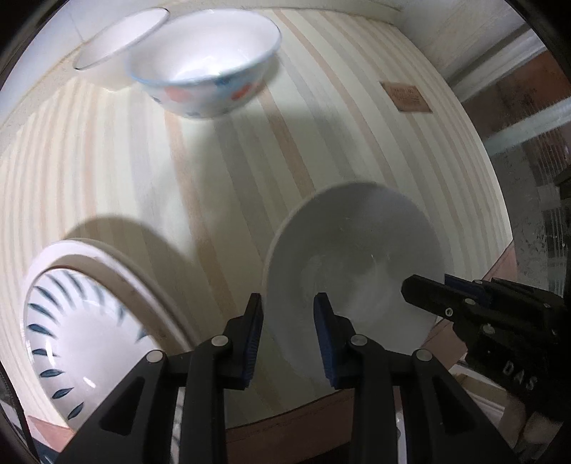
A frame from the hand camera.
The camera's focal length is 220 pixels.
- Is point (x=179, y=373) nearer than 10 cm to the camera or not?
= yep
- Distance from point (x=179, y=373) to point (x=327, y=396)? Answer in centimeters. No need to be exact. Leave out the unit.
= 17
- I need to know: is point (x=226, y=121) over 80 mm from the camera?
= yep
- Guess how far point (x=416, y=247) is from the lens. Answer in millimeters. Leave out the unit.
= 137
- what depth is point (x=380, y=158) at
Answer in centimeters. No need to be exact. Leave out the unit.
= 21
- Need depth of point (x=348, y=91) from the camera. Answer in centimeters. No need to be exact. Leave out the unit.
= 21
